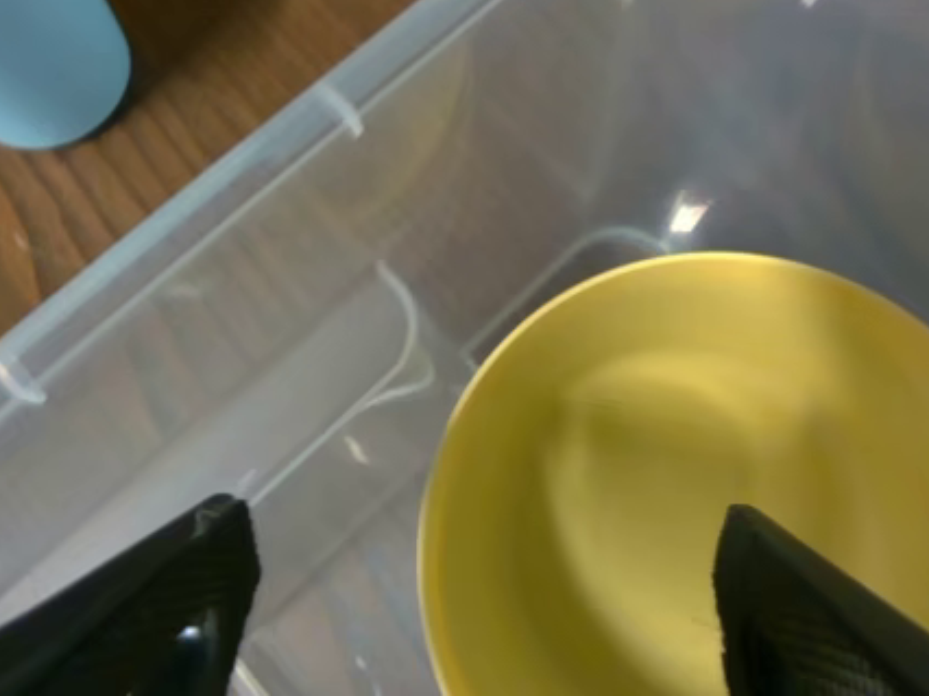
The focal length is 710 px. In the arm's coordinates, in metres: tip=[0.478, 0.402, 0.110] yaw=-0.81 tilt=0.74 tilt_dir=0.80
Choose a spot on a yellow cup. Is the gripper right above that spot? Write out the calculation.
Yellow cup: at (716, 380)
Spot straight below the gripper: (484, 549)
Error right in the image ≈ 0.056 m
Error up in the image ≈ 0.038 m
Image right, in the arm's axes = (cos(yaw), sin(yaw)) = (cos(-0.81), sin(-0.81)) = (0.689, -0.724)
Image up, in the arm's axes = (-sin(yaw), cos(yaw)) = (0.724, 0.689)
Move = error right × image right + error up × image up = 0.056 × (0.689, -0.724) + 0.038 × (0.724, 0.689) = (0.066, -0.014) m
Goal = tip + move = (0.478, 0.402) + (0.066, -0.014) = (0.544, 0.388) m
Length of the move = √(0.066² + (-0.014)²) = 0.067 m
Lined up (within 0.02 m)? 0.067 ≥ 0.02, so no
